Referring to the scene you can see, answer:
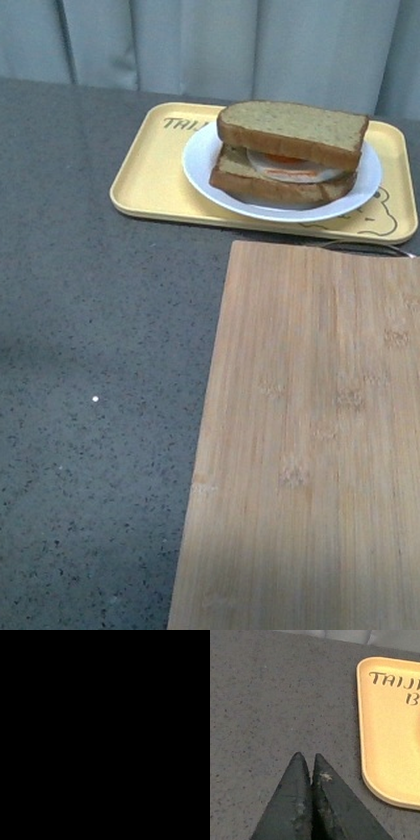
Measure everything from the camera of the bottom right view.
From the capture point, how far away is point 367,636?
575 mm

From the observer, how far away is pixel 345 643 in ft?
1.906

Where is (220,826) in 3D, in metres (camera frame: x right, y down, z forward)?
(-0.076, 0.073, 0.334)

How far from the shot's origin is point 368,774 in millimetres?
396

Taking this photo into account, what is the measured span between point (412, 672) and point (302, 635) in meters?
0.156

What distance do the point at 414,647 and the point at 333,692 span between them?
158mm

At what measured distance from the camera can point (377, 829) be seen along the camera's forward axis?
0.249 feet

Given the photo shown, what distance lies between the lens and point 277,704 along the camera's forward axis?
0.460 meters

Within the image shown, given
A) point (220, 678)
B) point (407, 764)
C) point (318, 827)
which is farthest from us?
point (220, 678)

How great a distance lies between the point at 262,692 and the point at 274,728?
0.062m

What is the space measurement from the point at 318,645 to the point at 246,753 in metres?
0.230

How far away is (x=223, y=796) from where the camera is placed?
356 millimetres

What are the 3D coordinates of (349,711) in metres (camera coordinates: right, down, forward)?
(0.037, -0.027, 0.471)

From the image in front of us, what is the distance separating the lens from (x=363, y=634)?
0.573 metres

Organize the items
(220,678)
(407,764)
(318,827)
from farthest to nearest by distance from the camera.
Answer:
(220,678), (407,764), (318,827)

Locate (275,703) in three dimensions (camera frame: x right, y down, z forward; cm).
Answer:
(-4.4, -3.5, 46.1)

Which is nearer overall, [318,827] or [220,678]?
[318,827]

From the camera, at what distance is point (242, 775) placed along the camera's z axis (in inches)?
14.84

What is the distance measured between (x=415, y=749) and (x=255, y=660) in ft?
0.719

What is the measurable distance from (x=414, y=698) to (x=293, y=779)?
1.434ft

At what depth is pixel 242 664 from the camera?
504 millimetres

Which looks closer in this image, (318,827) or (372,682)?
(318,827)
